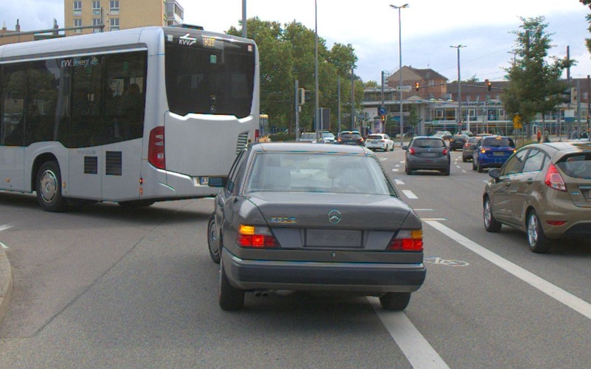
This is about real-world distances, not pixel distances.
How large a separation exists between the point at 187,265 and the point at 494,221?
19.8 ft

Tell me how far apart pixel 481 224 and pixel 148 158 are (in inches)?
230

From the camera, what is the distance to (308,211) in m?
6.56

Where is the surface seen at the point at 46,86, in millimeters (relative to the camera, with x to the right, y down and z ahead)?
(-5892, -2205, 20145)

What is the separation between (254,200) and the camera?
6630mm

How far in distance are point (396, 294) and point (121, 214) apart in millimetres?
9449

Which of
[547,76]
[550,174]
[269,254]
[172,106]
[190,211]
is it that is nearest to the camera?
[269,254]

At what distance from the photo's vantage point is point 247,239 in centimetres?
659

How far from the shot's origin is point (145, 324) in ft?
23.0

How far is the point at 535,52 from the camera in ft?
137

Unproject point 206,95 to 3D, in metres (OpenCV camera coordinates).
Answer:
(-1.51, -1.43, 14.60)

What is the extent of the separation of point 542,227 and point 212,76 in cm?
606

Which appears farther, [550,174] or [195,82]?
[195,82]

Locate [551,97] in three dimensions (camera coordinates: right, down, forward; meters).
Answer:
(12.46, -4.08, 42.58)

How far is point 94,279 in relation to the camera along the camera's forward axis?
9.06m

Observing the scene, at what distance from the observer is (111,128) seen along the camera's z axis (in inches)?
592

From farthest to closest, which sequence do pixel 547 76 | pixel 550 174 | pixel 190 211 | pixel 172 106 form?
pixel 547 76 → pixel 190 211 → pixel 172 106 → pixel 550 174

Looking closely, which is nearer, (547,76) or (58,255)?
(58,255)

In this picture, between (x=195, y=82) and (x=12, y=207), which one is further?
(x=12, y=207)

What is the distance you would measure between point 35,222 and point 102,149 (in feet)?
5.51

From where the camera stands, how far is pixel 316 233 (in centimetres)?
664

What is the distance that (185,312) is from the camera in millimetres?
7465

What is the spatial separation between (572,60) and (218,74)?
30193mm
